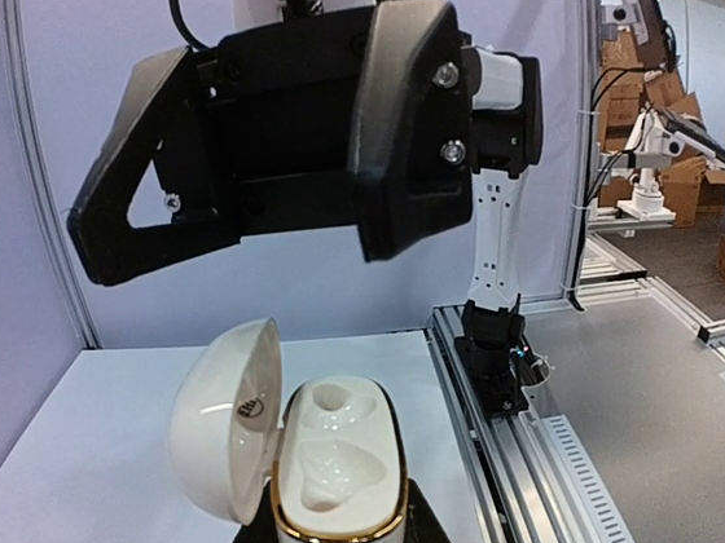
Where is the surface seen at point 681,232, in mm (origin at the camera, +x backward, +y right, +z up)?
(-3215, 2852, 347)

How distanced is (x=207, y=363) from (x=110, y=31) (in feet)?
2.53

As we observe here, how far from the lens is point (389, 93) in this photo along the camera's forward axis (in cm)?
7.5

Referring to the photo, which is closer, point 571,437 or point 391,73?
point 391,73

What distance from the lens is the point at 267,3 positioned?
0.420 ft

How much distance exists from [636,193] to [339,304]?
105.4 cm

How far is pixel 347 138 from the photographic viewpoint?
0.13 m

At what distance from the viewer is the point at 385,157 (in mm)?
67

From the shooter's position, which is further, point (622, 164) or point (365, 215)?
point (622, 164)

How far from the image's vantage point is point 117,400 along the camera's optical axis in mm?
643

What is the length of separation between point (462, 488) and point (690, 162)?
393.4cm

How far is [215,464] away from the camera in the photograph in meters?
0.07

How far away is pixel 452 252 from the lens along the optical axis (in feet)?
2.68

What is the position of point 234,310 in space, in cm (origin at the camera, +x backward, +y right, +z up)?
(-81.8, -24.4, -7.6)

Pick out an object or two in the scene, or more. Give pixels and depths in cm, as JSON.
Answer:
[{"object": "case", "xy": [337, 477], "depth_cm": 6.7}]

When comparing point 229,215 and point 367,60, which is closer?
point 367,60

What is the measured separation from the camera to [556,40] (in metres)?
0.65

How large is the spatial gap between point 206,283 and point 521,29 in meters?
0.73
